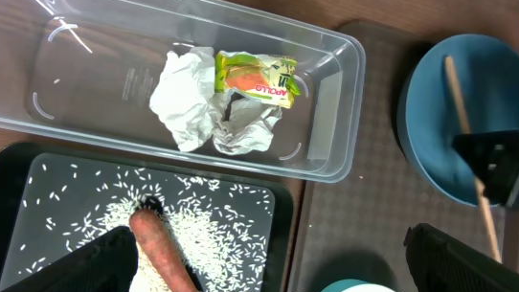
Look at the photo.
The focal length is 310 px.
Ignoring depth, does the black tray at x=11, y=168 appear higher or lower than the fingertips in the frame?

higher

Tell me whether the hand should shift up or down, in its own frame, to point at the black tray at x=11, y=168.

down

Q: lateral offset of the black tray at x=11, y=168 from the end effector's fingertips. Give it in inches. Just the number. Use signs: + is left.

9.5

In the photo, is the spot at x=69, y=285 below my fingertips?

yes

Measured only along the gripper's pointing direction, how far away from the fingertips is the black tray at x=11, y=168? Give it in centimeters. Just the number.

17.2

